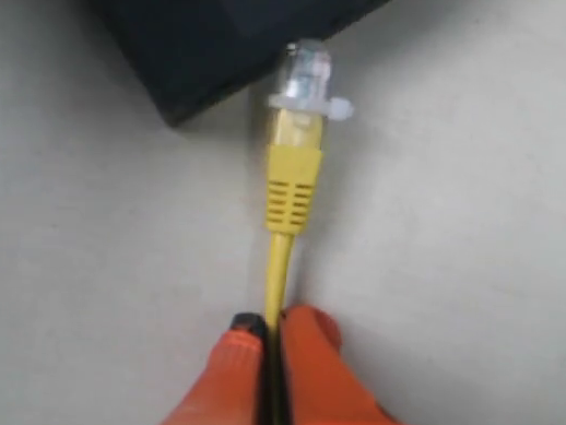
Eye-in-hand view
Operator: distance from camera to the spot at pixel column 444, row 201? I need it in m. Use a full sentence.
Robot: Along the camera's viewing axis, the spot at pixel column 444, row 201 is 0.137 m out.
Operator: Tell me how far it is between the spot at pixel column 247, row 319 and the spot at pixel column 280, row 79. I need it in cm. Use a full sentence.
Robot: The straight-line distance between the spot at pixel column 247, row 319 and the spot at pixel column 280, row 79 is 4.9 cm.
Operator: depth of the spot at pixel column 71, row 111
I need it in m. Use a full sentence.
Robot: The camera is separated from the spot at pixel column 71, row 111 by 0.122 m.
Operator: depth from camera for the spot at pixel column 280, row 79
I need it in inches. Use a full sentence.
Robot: The spot at pixel column 280, row 79 has a depth from the camera of 4.3 in.
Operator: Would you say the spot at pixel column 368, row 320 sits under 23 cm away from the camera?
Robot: Yes.
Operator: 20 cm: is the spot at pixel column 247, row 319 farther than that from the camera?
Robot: No.
